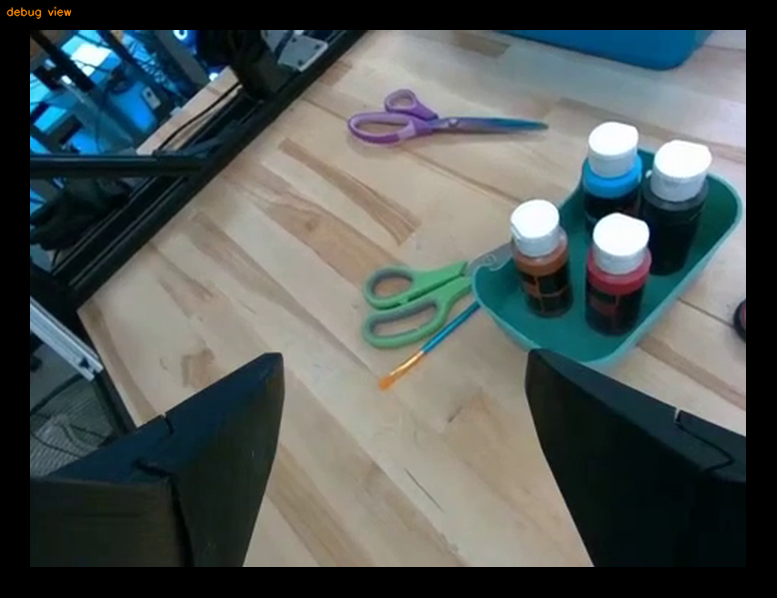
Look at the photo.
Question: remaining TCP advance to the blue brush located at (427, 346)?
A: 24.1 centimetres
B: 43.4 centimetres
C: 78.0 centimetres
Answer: A

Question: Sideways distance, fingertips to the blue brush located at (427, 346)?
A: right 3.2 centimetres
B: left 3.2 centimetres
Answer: A

